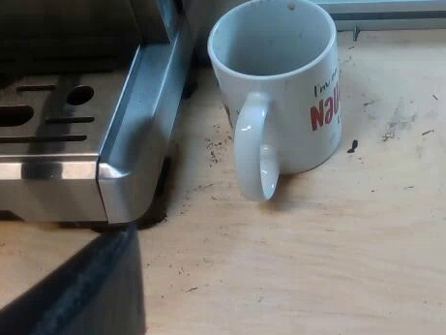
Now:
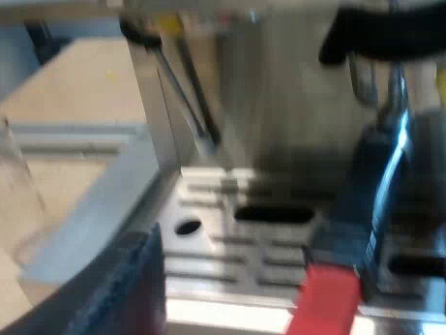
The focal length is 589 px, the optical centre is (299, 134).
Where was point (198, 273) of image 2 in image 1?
out of view
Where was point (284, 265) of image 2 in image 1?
out of view
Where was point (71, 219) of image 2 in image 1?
out of view
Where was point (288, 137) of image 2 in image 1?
out of view
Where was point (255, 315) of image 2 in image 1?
out of view
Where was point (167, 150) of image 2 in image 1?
out of view
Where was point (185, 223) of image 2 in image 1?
out of view
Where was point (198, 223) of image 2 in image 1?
out of view
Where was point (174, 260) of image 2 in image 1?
out of view
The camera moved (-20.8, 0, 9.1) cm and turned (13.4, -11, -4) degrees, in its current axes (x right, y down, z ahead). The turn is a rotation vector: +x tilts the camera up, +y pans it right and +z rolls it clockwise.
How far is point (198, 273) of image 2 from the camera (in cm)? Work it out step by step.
Match in image 1: out of view, so can't triangulate
Depth by eye ≈ 36.7 cm
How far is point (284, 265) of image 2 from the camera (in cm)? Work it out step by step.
Match in image 1: out of view, so can't triangulate
Depth by eye ≈ 36.1 cm
